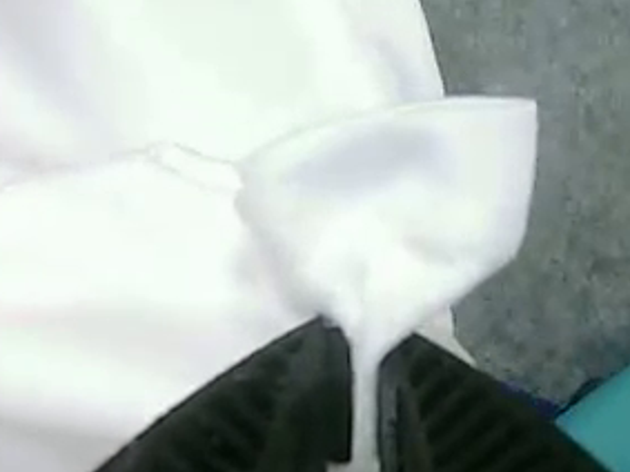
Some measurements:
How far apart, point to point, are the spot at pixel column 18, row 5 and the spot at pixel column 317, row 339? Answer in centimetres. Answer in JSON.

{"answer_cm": 12.2}

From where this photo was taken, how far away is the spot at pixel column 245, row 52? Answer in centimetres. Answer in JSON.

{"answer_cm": 22.7}

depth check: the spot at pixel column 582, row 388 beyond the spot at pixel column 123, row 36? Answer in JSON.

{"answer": true}

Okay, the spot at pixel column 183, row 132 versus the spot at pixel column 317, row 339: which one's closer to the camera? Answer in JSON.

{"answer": "spot at pixel column 317, row 339"}

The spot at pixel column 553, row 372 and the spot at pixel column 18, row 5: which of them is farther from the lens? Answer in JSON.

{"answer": "spot at pixel column 553, row 372"}

